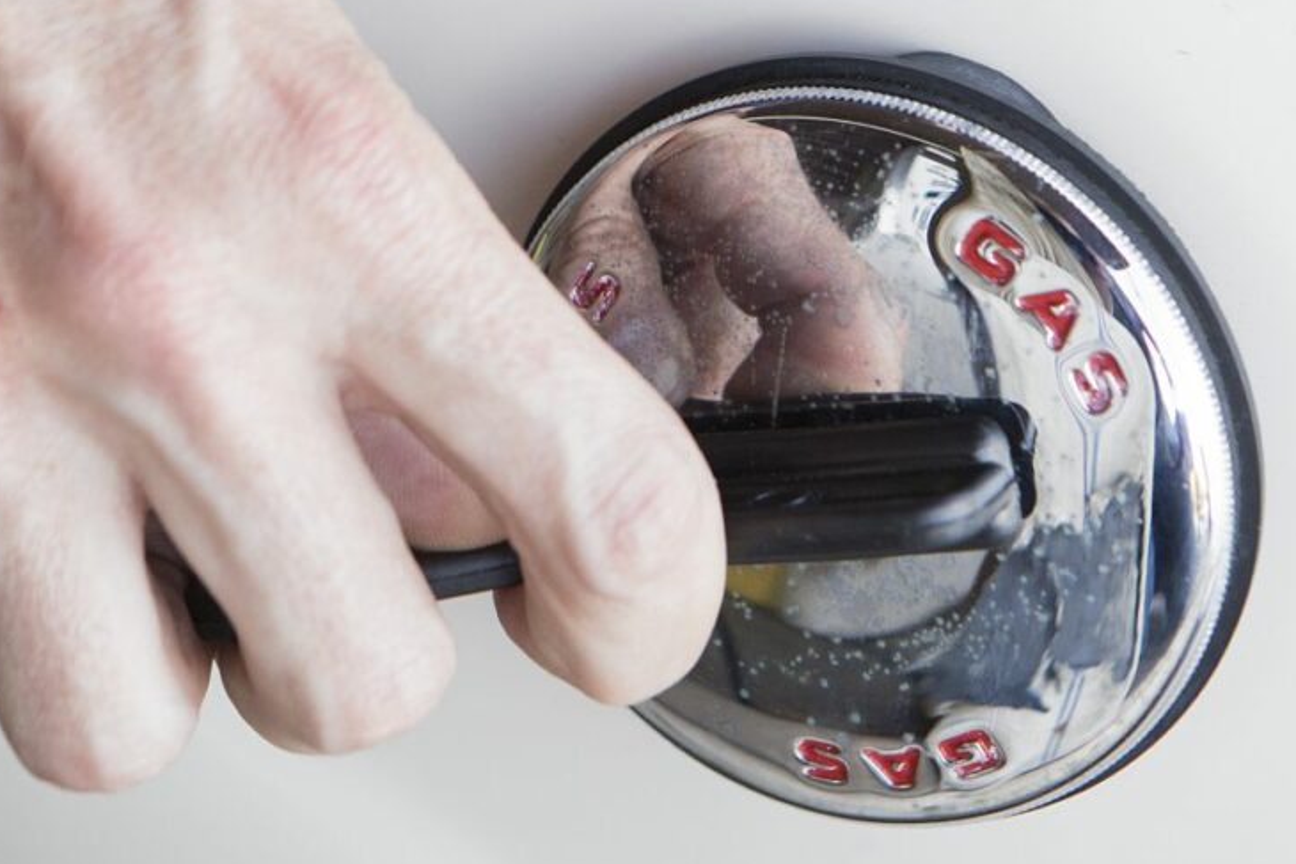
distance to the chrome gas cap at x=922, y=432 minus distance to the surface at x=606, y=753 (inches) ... -2.7
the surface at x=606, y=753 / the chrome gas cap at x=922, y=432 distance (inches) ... 3.6
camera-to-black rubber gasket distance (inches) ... 13.5
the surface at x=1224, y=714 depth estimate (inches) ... 14.6
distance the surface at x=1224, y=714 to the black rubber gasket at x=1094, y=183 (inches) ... 2.9
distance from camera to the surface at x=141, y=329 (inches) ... 11.7
